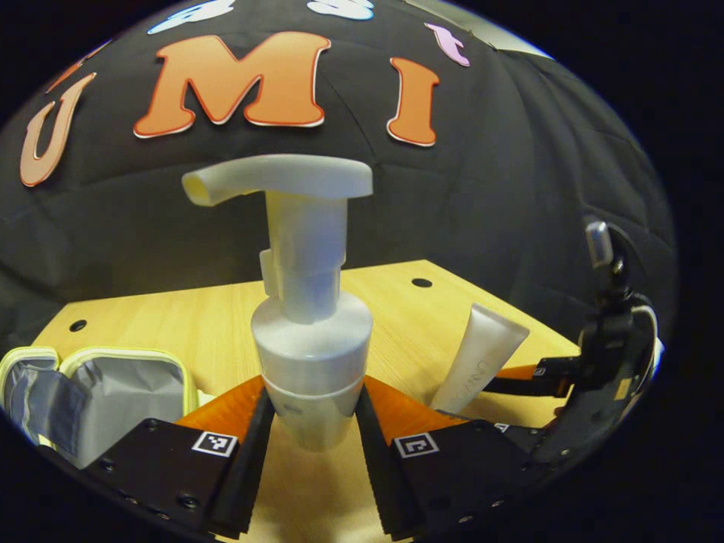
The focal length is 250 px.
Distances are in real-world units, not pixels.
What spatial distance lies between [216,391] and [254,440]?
0.262m

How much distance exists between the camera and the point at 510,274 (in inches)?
32.72

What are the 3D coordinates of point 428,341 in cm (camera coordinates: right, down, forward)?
(11.7, 13.1, 38.3)

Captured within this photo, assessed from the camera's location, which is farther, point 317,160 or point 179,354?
point 179,354

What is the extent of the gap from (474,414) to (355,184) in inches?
13.13

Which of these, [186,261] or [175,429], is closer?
[175,429]

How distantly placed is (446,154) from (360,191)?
66.8 cm

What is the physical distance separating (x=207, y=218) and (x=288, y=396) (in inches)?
18.17

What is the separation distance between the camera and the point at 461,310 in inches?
18.95

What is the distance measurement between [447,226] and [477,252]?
0.174 meters

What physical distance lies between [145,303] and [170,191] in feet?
0.996

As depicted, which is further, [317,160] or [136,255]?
[136,255]

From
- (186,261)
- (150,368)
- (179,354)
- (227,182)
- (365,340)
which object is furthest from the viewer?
(186,261)

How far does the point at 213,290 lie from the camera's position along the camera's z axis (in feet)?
1.572

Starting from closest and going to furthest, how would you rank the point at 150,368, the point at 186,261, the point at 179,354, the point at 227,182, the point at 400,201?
the point at 227,182, the point at 150,368, the point at 179,354, the point at 186,261, the point at 400,201

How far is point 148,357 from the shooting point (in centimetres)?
18.2

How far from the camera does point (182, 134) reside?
0.927 ft

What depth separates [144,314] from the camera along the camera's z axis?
0.352 meters

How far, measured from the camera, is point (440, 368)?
323mm

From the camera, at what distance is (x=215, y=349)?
0.316 m

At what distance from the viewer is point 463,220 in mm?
741

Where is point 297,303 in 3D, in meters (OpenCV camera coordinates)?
(-0.022, 0.012, 0.078)

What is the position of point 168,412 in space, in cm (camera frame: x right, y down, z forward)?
(-22.7, 20.4, 17.6)
